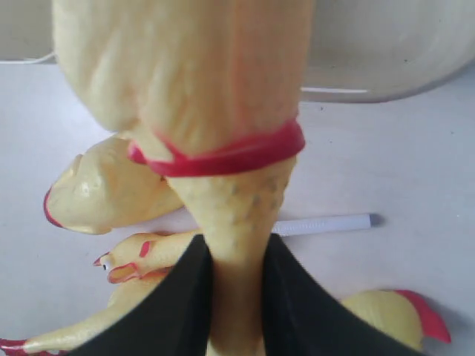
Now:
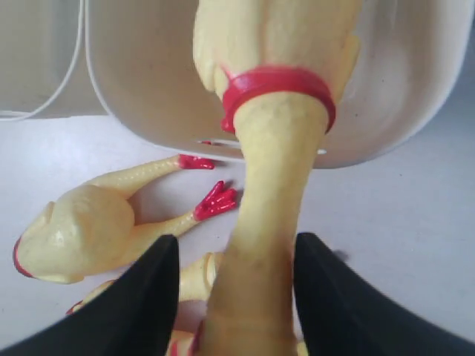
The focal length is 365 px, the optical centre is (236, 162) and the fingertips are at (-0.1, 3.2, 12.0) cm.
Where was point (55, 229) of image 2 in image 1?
[82, 180]
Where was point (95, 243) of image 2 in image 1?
[120, 196]
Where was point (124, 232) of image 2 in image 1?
[150, 186]
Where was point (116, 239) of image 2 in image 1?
[142, 193]
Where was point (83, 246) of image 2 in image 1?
[108, 198]
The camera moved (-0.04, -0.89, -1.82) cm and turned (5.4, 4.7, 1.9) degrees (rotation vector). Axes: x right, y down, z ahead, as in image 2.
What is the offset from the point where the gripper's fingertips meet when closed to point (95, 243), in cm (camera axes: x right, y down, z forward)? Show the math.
In image 1: (120, 196)
Lens distortion: small
With the camera's turn undone = (120, 196) rotated by (-5.4, -4.7, -1.9) degrees = (86, 237)
Disparity in x = 86 - 95 = -9 px, too small to triangulate
Estimated depth ≈ 30.6 cm
Right of the camera = (x - centre x) · depth / focal length = (95 - 236) · 30.6 / 365 = -11.8 cm
Down from the camera = (y - centre y) · depth / focal length = (243 - 162) · 30.6 / 365 = 6.8 cm
From the fingertips = (right, down, depth) - fingertips = (-11.8, 6.8, 30.6) - (-0.1, 3.2, 12.0) = (-11.7, 3.6, 18.6) cm
Is that point where the fingertips would close? no
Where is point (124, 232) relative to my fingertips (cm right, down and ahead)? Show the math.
In image 1: (150, 186)
Lens distortion: small
With the camera's turn undone = (150, 186) rotated by (-5.4, -4.7, -1.9) degrees = (118, 225)
Disparity in y = 225 - 232 = -7 px, too small to triangulate
Estimated depth ≈ 32.9 cm
Right of the camera = (x - centre x) · depth / focal length = (124 - 236) · 32.9 / 365 = -10.1 cm
Down from the camera = (y - centre y) · depth / focal length = (232 - 162) · 32.9 / 365 = 6.3 cm
From the fingertips = (right, down, depth) - fingertips = (-10.1, 6.3, 32.9) - (-0.1, 3.2, 12.0) = (-10.0, 3.1, 20.9) cm
Is that point where the fingertips would close? no
